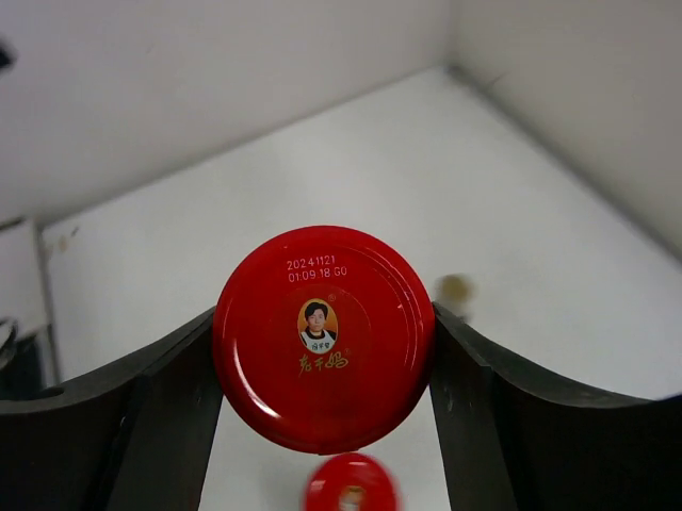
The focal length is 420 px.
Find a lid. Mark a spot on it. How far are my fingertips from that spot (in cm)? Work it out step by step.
Where the fingertips would meet: at (328, 313), depth ≈ 14.9 cm
Lid: at (323, 319), depth ≈ 12.0 cm
Ahead = object depth − fingertip depth = 12.0 − 14.9 = -2.9 cm
Right of the fingertips ≈ 0.0 cm
Down from the fingertips ≈ -0.2 cm
Straight-line distance = √(ahead² + right² + down²) = √((-2.9)² + 0.0² + (-0.2)²) = 2.9 cm
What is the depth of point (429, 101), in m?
0.691
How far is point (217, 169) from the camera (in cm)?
64.0
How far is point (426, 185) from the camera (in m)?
0.591
